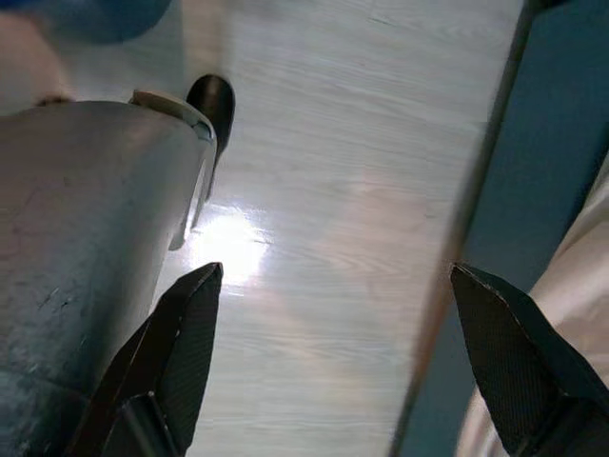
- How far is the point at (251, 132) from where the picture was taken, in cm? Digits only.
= 57.5
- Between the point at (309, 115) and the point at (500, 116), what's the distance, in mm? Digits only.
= 329
